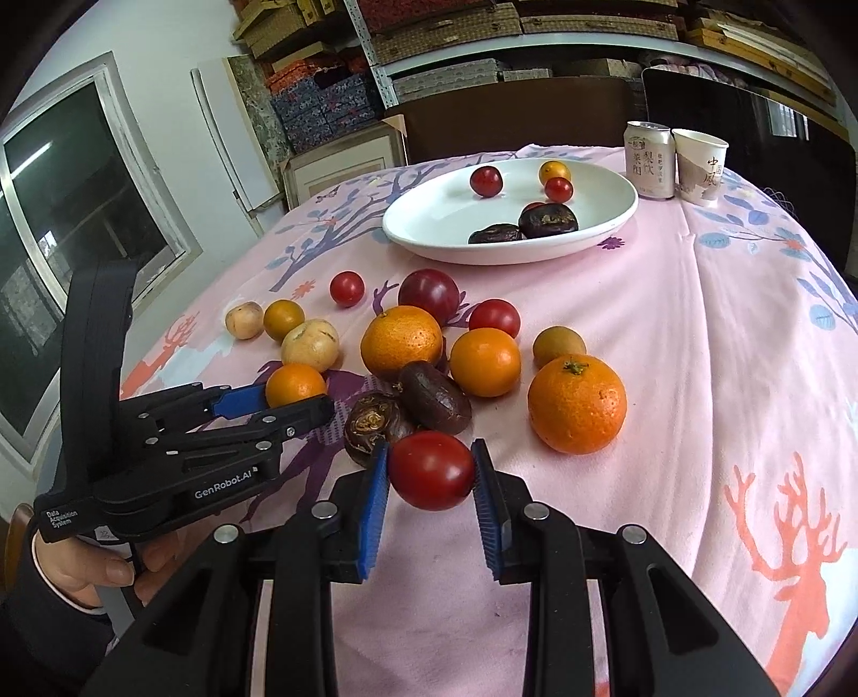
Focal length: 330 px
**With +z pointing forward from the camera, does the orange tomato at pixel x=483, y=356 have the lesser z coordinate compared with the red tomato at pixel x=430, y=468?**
no

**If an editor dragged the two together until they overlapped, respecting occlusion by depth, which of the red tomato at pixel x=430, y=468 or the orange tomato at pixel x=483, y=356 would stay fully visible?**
the red tomato

